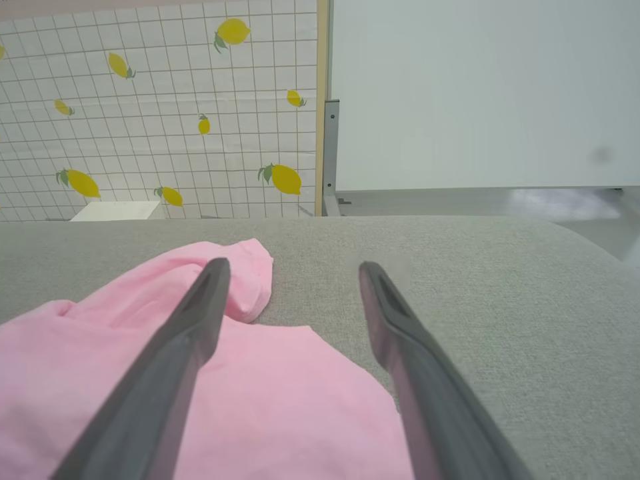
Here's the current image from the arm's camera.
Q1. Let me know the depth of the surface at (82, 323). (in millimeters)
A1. 199 millimeters.

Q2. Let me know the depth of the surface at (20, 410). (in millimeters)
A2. 148 millimeters.

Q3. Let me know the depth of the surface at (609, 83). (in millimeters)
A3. 982 millimeters.

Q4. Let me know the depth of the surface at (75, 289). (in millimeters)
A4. 286 millimeters.

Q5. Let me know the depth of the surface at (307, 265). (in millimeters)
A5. 332 millimeters.

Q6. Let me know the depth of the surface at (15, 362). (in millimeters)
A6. 166 millimeters.

